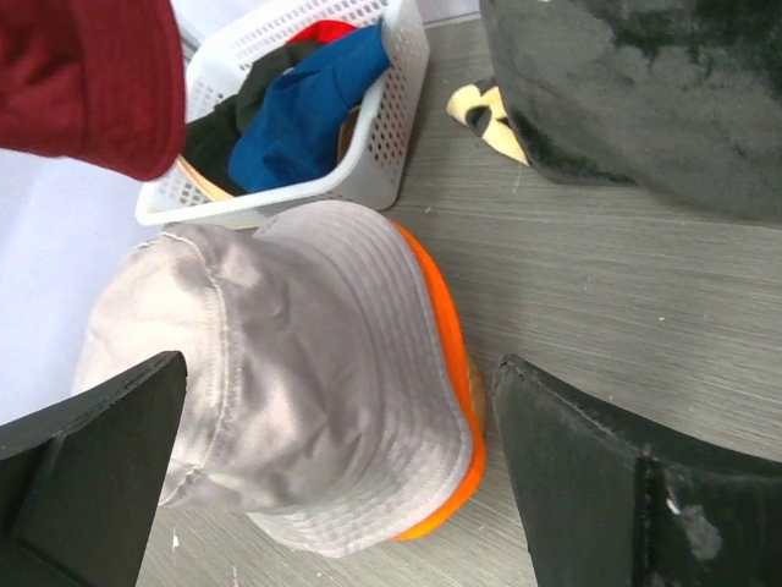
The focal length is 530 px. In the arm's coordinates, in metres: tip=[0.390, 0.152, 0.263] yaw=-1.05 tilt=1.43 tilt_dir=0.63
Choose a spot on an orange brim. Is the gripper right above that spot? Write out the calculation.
Orange brim: pixel (450, 335)
Spot straight below the gripper: (585, 490)
Error right in the picture ≈ -0.036 m
Error up in the picture ≈ 0.080 m
Picture right, in the arm's axes = (cos(yaw), sin(yaw)) = (cos(-1.05), sin(-1.05)) = (0.498, -0.867)
Picture up, in the arm's axes = (-sin(yaw), cos(yaw)) = (0.867, 0.498)
Move = error right × picture right + error up × picture up = -0.036 × (0.498, -0.867) + 0.080 × (0.867, 0.498) = (0.051, 0.071) m
New position = tip + move = (0.390, 0.152) + (0.051, 0.071) = (0.441, 0.223) m
Length of the move = √(0.051² + 0.071²) = 0.087 m
Lined up (within 0.02 m)? 0.087 ≥ 0.02, so no
